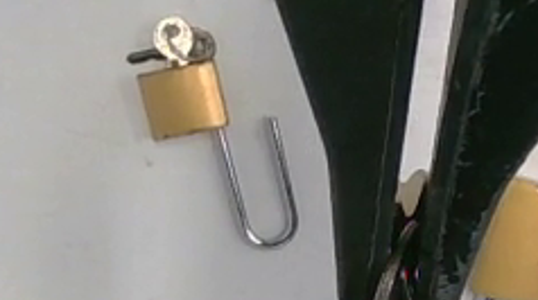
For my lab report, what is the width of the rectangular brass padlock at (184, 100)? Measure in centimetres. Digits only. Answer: 3.0
